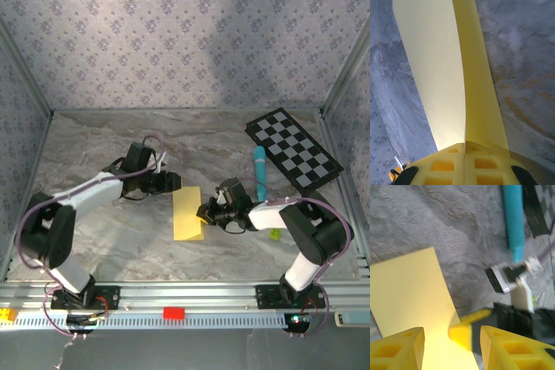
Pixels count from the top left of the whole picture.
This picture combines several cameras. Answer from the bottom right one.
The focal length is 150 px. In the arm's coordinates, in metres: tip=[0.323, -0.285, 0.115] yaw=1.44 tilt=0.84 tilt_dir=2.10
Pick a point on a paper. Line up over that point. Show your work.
Paper: pixel (407, 289)
Where the gripper would land: (392, 311)
Offset right in the picture ≈ 0.017 m
Offset up in the picture ≈ 0.024 m
Picture right, in the arm's axes = (cos(yaw), sin(yaw)) = (cos(1.44), sin(1.44)) = (0.130, 0.991)
Picture up, in the arm's axes = (-sin(yaw), cos(yaw)) = (-0.991, 0.130)
Move = offset right · picture right + offset up · picture up = 0.017 · (0.130, 0.991) + 0.024 · (-0.991, 0.130) = (-0.022, 0.020) m
Target = tip + move = (0.323, -0.285) + (-0.022, 0.020) = (0.301, -0.265) m
Distance to move = √((-0.022)² + 0.020²) = 0.030 m
Already lined up (within 0.02 m)? 0.030 ≥ 0.02, so no
